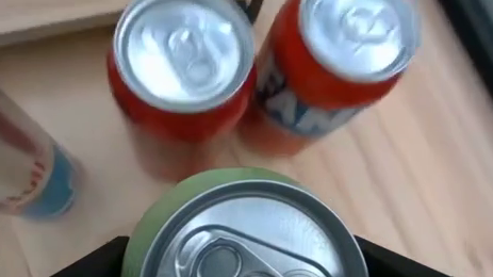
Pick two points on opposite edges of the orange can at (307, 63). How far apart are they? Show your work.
Actual size ≈ 5.8 cm
Edges: (264, 44), (382, 97)
Size in the image = √((382 - 264)² + (97 - 44)²) = 129 px
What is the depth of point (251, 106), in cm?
20.0
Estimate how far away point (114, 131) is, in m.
0.246
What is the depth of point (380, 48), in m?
0.143
